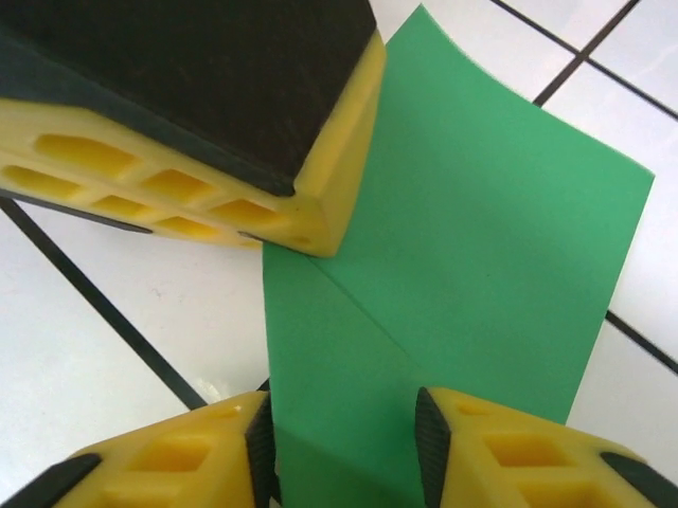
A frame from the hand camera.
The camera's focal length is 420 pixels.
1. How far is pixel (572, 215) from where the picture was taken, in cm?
14.1
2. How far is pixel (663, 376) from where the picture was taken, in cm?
12.3
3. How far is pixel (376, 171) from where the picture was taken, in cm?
13.5
